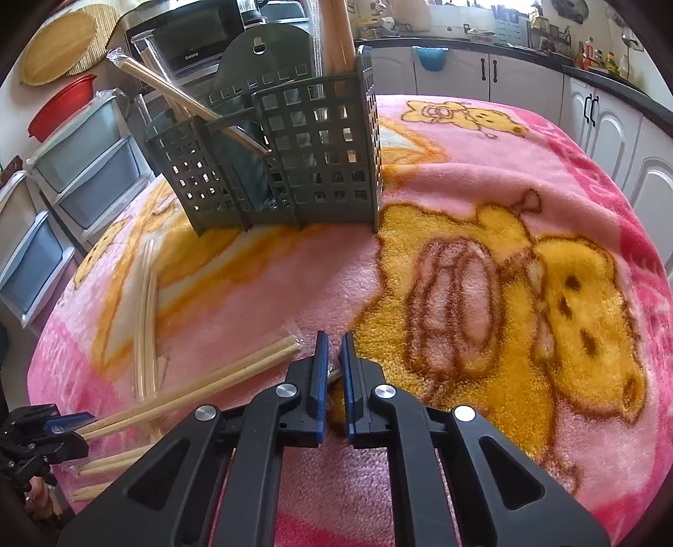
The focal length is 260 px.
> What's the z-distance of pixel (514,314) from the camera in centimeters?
Approx. 11.6cm.
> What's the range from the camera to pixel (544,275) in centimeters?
Approx. 12.4cm.
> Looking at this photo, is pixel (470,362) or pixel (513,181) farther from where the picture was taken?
Pixel (513,181).
